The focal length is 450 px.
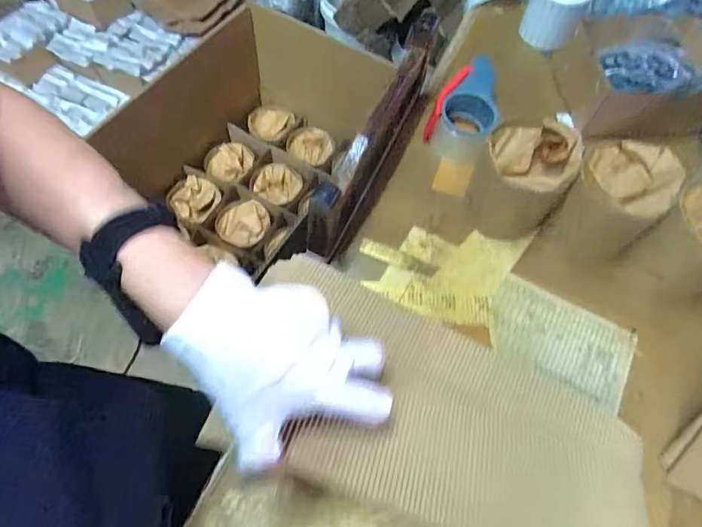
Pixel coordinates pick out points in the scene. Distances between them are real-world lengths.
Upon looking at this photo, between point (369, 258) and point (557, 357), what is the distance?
0.249 meters

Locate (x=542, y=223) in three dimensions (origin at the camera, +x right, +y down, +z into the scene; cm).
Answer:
(23.5, -4.9, 54.7)

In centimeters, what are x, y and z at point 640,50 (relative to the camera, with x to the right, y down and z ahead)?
(42.1, -31.0, 64.9)

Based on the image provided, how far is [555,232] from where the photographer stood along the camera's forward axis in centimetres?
54.9

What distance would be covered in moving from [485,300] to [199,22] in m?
1.473

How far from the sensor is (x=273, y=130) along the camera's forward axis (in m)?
1.034

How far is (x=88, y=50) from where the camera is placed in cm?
149.4

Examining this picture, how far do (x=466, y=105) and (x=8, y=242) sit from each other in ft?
4.951

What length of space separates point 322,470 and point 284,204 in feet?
2.222

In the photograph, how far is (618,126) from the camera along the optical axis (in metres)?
0.670

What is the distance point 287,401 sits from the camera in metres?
0.302

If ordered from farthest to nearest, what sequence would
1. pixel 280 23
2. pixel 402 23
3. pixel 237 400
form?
pixel 402 23, pixel 280 23, pixel 237 400

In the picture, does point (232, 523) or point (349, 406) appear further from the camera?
point (232, 523)

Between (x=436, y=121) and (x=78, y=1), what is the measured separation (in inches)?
61.47

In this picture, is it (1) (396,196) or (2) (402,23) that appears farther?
(2) (402,23)

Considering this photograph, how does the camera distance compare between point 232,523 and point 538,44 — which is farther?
point 538,44

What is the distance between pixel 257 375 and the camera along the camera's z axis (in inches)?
11.53

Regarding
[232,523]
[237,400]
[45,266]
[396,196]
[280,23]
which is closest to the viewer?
[237,400]

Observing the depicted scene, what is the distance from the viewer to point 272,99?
3.372ft

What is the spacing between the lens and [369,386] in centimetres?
33.4

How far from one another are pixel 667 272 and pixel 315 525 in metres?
0.473

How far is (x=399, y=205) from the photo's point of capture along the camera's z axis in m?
0.625

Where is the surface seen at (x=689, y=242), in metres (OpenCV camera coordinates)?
(0.375, -0.024, 0.494)
